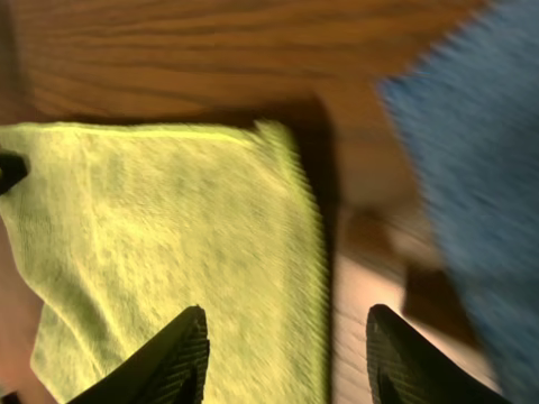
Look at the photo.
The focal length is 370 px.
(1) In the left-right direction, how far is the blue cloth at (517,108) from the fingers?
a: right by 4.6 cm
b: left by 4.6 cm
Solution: a
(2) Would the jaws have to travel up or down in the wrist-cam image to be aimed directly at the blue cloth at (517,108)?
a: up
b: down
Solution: a
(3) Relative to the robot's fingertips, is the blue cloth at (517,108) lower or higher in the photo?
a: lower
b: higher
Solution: b
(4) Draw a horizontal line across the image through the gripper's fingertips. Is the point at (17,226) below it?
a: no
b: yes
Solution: a
